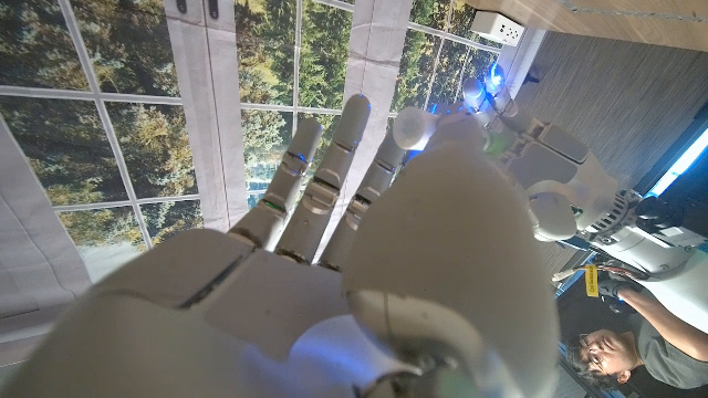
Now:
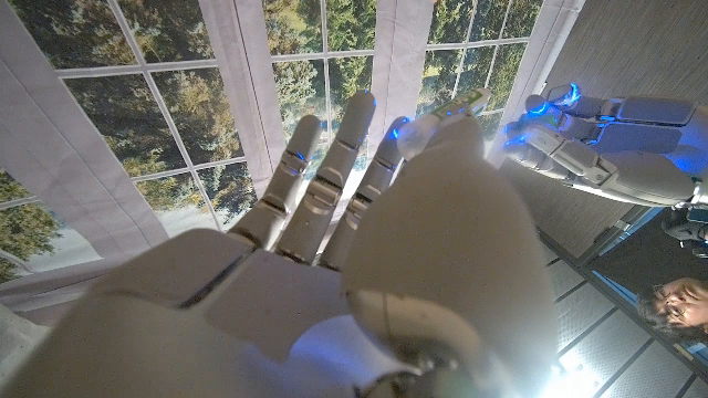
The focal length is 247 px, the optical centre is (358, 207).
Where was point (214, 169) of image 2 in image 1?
[160, 205]
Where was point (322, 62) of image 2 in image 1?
[291, 114]
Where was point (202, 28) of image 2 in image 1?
[172, 68]
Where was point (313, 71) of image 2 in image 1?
[282, 121]
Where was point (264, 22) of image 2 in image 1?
[237, 73]
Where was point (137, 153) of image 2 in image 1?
[69, 180]
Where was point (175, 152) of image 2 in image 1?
[117, 183]
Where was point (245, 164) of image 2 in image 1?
[197, 202]
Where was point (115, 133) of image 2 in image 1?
[45, 156]
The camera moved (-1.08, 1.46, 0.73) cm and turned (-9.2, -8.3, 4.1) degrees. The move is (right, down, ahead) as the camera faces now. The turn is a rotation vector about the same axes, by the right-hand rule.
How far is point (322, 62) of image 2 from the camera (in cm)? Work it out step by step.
Same point in image 1: (291, 114)
Lens distortion: small, but non-square pixels can throw off triangulation
Depth ≈ 53.8 cm
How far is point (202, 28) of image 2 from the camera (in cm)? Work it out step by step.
Same point in image 1: (172, 68)
Lens distortion: small, but non-square pixels can throw off triangulation
Depth ≈ 42.7 cm
